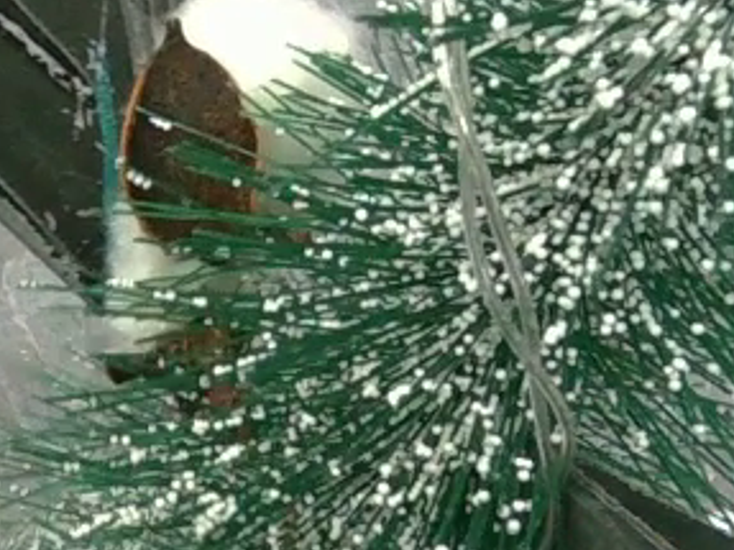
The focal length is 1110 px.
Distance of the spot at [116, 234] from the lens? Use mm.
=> 154 mm or so.
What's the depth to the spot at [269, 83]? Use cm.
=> Its depth is about 14 cm.
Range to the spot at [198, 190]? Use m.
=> Approximately 0.15 m.
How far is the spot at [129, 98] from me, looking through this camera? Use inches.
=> It's roughly 6 in from the lens.
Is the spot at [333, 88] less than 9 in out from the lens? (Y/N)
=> Y
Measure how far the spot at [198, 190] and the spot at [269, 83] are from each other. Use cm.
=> Just about 2 cm.
